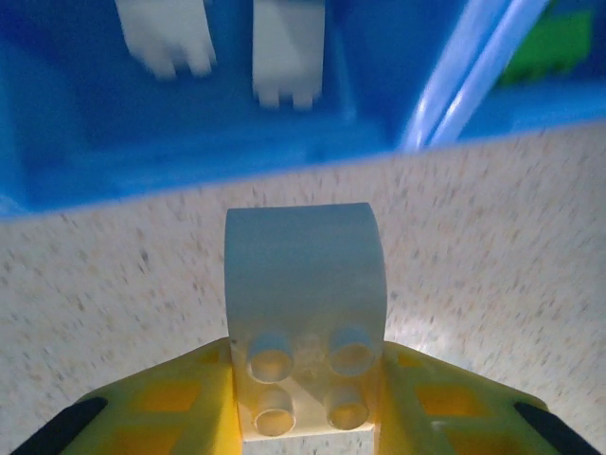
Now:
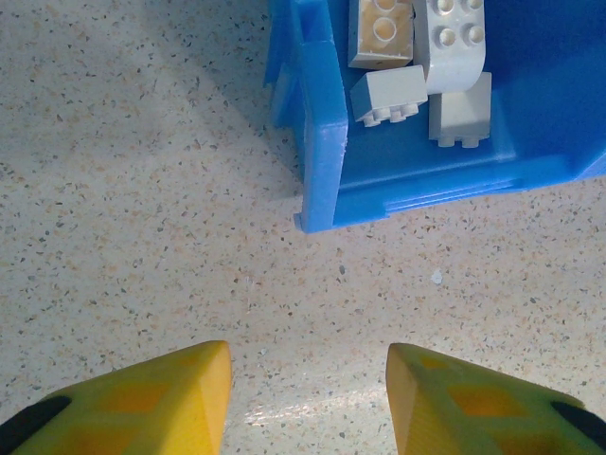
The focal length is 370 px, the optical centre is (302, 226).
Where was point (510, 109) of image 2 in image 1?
[352, 56]
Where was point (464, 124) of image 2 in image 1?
[287, 76]
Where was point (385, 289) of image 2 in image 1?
[202, 282]
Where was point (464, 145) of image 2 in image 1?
[295, 107]
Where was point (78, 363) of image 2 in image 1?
out of view
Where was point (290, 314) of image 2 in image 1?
[81, 309]
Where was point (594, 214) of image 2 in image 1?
[477, 194]
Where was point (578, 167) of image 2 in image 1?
[395, 135]
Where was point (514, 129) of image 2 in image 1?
[355, 83]
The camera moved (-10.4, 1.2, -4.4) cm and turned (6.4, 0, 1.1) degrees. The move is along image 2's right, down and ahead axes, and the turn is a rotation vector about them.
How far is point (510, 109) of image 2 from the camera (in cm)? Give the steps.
Match in image 1: (352, 56)
Lens distortion: small
Without the rotation = (352, 56) rotated by (-6.4, 0, -1.1) degrees = (347, 103)
Shift in x = 347 - 510 = -163 px
Pixels from centre = 347 - 302 = 45 px
Depth = (focal length × move right - pixels from centre × move ahead) / shift = (370 × (-10.4) - 45 × (-4.4)) / (-163) = (-3848 - (-198)) / (-163) = -3650 / (-163) = 22.4 cm
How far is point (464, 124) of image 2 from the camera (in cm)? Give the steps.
Match in image 1: (287, 76)
Lens distortion: small
Without the rotation = (287, 76) rotated by (-6.4, 0, -1.1) degrees = (285, 123)
Shift in x = 285 - 464 = -179 px
Pixels from centre = 285 - 302 = -17 px
Depth = (focal length × move right - pixels from centre × move ahead) / shift = (370 × (-10.4) - (-17) × (-4.4)) / (-179) = (-3848 - 74.8) / (-179) = -3922.8 / (-179) = 21.9 cm
